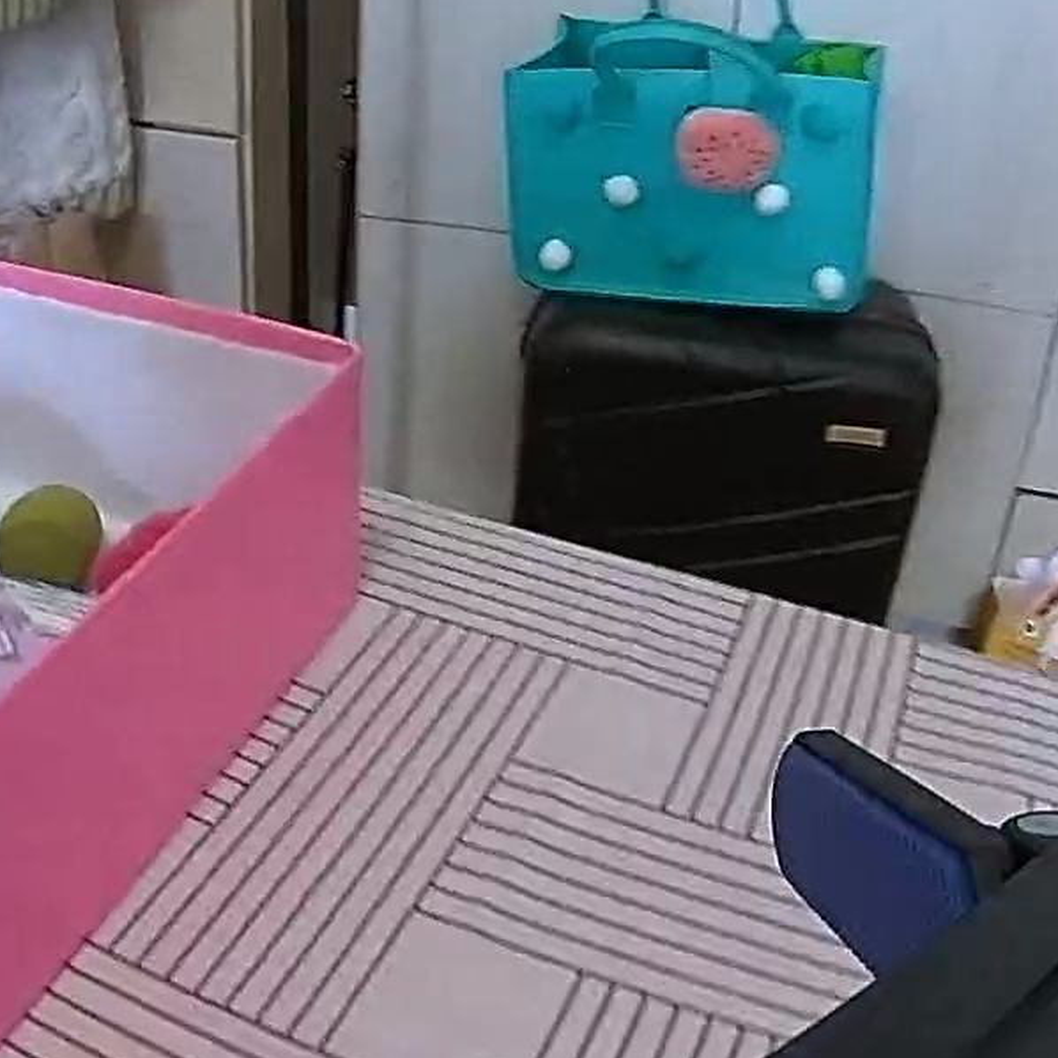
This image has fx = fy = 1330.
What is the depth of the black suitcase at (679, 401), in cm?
111.2
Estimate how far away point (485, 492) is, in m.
1.42
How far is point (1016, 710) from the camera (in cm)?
46.2
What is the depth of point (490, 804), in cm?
42.4
